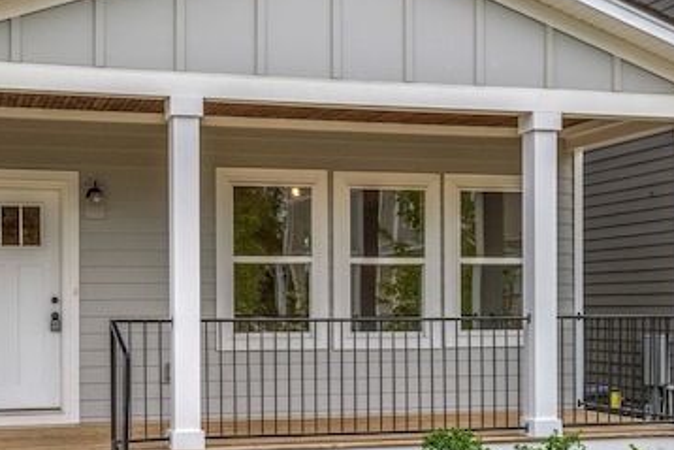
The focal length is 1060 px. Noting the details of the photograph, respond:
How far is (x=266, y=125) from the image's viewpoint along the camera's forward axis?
342 inches

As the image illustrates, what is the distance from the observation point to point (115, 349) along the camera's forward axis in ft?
23.9

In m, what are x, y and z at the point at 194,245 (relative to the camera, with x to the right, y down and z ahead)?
(-0.95, 0.14, 7.00)

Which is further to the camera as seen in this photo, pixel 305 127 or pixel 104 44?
pixel 305 127

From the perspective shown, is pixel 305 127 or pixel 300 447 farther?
pixel 305 127

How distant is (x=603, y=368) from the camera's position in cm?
1188

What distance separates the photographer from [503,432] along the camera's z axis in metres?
7.85

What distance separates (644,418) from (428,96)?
3.14 metres

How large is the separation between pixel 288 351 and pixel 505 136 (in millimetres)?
2875

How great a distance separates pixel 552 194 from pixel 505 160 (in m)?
1.78

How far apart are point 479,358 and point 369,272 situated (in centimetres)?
126

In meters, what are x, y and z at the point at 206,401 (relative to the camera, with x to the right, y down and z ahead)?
(-1.06, 1.43, 8.47)

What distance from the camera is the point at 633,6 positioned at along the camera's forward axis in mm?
7716

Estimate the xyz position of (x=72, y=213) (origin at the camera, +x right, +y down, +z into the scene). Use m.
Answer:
(-2.12, -0.09, 8.34)

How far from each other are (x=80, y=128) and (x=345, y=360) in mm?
2932

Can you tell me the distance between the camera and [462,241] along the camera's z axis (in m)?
9.49

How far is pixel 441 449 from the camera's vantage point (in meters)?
6.87

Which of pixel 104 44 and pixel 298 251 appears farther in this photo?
pixel 298 251

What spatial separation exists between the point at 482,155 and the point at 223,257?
2532mm

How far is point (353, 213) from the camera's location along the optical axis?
360 inches

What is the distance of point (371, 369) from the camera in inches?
357
